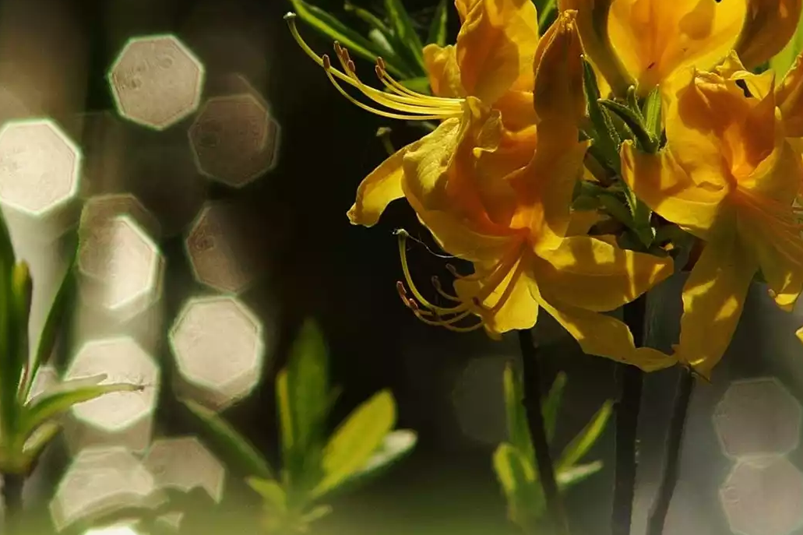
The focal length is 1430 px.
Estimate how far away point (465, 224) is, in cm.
21.9
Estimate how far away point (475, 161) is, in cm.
21.8
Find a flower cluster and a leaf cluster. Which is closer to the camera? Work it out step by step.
Flower cluster: at (651, 152), depth ~ 21.5 cm
Leaf cluster: at (310, 441), depth ~ 28.0 cm
Comparison: 21.5 < 28.0
Answer: flower cluster
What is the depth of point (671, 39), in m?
0.226
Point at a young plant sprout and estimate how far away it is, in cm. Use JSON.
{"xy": [3, 350], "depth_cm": 24.8}
